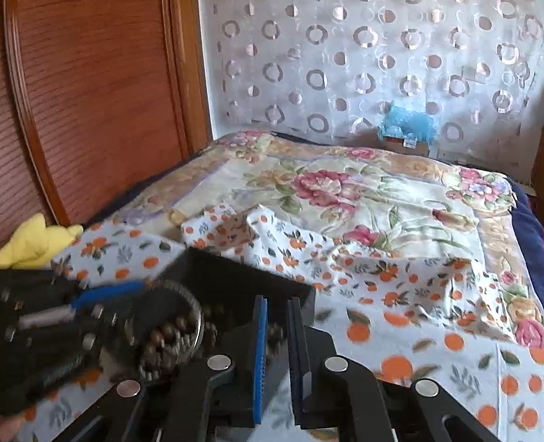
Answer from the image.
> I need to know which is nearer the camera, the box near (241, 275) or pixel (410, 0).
box near (241, 275)
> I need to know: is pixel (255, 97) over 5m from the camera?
no
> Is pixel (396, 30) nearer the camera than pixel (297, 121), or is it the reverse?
pixel (396, 30)
